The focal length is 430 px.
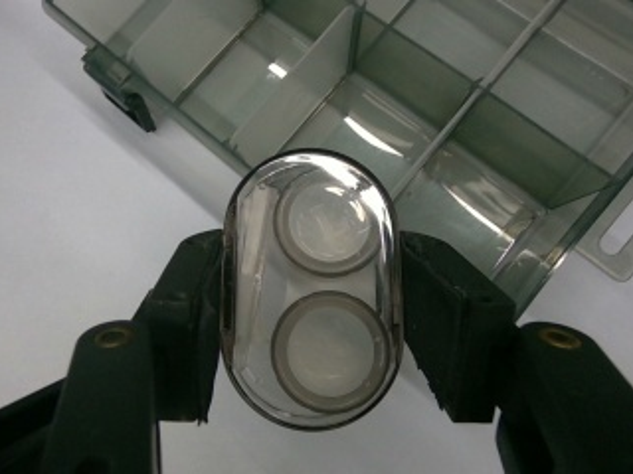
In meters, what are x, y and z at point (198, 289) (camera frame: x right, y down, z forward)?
(-0.020, 0.009, 0.071)

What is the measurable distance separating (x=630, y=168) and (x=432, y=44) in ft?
0.291

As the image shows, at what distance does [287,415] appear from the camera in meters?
0.085

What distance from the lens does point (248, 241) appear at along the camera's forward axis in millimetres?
87

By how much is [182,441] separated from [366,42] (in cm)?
16.2

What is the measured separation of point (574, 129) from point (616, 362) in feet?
0.286

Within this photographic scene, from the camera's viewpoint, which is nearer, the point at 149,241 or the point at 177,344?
the point at 177,344

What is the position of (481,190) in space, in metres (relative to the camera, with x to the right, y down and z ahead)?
(0.063, -0.018, 0.172)

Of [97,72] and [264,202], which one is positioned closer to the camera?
[264,202]

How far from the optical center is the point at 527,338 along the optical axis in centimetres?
6.8

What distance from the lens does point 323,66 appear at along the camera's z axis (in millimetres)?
153

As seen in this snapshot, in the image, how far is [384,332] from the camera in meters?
0.085

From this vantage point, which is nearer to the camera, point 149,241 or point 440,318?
point 440,318

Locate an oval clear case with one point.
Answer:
(311,287)

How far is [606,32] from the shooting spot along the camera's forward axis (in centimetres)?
18.0

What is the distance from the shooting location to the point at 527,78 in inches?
7.06

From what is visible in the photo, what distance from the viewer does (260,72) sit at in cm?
18.2

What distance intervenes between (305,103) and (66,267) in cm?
11.8
